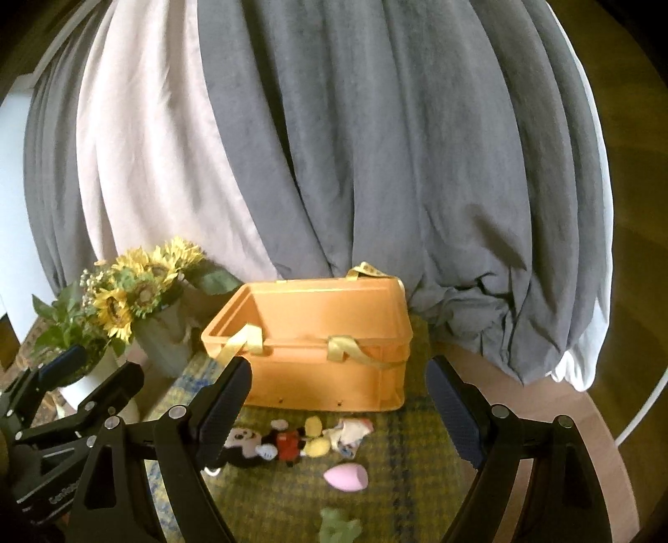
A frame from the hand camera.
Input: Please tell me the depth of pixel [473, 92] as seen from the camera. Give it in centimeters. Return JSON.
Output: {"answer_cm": 25.0}
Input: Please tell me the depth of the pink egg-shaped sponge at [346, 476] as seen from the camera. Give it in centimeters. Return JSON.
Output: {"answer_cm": 24.4}
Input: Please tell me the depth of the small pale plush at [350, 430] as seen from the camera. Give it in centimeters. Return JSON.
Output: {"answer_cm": 30.3}
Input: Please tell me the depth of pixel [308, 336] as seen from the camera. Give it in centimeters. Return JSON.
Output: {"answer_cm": 51.8}
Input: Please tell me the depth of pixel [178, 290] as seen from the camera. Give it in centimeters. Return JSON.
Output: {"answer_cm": 42.8}
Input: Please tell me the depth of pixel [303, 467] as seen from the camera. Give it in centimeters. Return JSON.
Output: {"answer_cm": 28.3}
